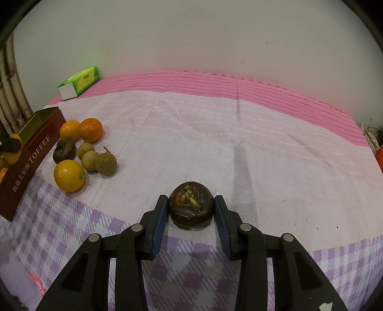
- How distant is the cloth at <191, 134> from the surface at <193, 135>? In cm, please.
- 0.3 cm
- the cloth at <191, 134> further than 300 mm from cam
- nope
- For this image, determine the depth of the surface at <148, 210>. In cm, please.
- 12.4 cm
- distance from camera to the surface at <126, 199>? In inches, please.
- 5.1 in
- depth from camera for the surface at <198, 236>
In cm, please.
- 11.0 cm
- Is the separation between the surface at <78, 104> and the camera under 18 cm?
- nope
